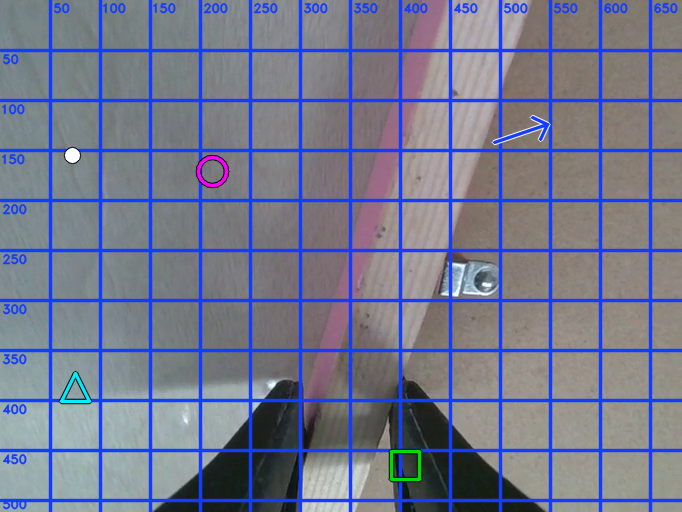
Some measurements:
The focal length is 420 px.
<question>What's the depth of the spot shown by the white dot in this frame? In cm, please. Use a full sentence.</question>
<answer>Relative to the camera, the spot shown by the white dot sits at a depth of 8.6 cm.</answer>
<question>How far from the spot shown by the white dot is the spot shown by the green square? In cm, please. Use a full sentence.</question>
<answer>A string stretched from the spot shown by the green square to the spot shown by the white dot would measure 9.1 cm.</answer>
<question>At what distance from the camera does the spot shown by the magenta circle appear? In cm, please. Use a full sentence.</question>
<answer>Measured from the camera, the spot shown by the magenta circle is 9.1 cm away.</answer>
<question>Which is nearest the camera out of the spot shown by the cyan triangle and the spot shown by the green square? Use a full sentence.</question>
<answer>Of the spot shown by the cyan triangle and the spot shown by the green square, nearest the camera position is the spot shown by the green square.</answer>
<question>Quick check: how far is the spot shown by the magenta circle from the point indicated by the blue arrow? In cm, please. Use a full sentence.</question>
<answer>The estimated distance from the point indicated by the blue arrow to the spot shown by the magenta circle is 7.2 cm.</answer>
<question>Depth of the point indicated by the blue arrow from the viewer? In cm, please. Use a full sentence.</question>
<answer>In this image, the depth of the point indicated by the blue arrow is roughly 8.8 cm.</answer>
